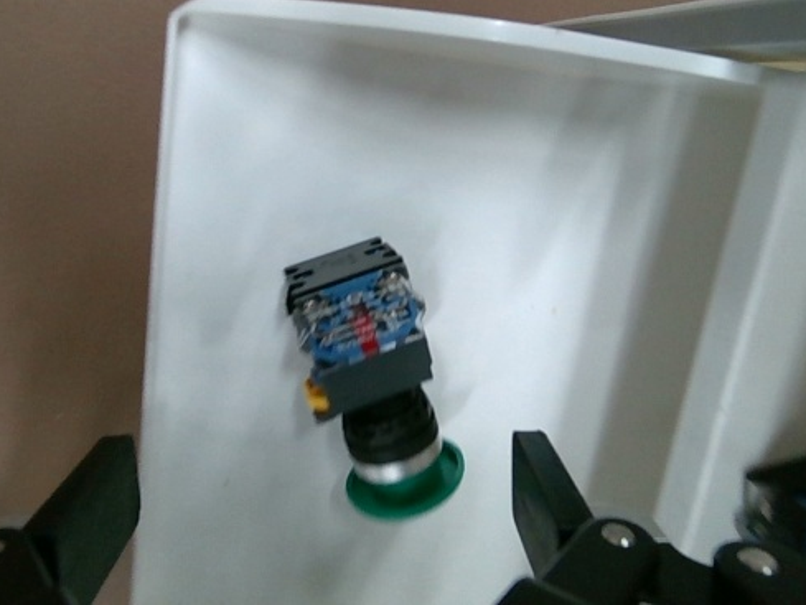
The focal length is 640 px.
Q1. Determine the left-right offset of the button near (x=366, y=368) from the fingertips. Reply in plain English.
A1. The arm's lateral step to align the jaws with the button near (x=366, y=368) is 1.1 centimeters right.

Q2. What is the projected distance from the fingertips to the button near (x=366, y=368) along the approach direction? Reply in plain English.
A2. The forward distance from the fingertips along the approach axis to the button near (x=366, y=368) is 2.1 centimeters.

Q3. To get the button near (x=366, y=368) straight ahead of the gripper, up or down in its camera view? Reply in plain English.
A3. Per the wrist feed, pointing the jaws at the button near (x=366, y=368) needs a move up.

